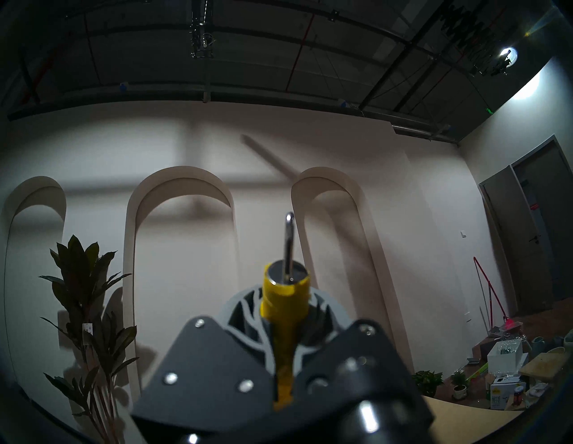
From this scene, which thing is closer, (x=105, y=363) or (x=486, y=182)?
(x=105, y=363)

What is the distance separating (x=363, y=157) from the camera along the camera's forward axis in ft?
7.66

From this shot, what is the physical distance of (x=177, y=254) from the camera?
1647mm

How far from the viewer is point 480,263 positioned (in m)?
2.49

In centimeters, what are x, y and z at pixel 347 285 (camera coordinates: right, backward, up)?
(56.8, -192.2, -56.6)

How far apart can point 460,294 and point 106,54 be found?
18.556 feet

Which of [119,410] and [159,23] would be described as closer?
[119,410]

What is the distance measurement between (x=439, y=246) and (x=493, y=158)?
2157mm

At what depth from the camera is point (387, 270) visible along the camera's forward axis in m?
1.89

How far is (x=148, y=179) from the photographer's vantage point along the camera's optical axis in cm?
164.8

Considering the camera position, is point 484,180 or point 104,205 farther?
point 484,180

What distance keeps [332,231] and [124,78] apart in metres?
4.03

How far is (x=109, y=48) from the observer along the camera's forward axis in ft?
8.10

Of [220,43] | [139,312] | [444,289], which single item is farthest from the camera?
[220,43]

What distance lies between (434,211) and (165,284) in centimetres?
302.6

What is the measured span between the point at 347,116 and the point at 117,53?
3546 millimetres

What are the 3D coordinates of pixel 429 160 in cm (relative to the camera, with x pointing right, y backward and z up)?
(216.2, -299.5, 91.9)

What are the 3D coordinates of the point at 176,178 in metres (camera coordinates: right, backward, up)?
(-0.928, -1.832, 0.384)

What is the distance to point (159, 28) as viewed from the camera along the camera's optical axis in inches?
95.98

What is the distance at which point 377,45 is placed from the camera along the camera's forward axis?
319.1 cm

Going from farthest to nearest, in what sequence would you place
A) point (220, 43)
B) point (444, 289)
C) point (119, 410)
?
point (220, 43) > point (444, 289) > point (119, 410)

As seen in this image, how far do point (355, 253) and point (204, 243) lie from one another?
1383mm

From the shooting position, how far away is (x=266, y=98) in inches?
90.33
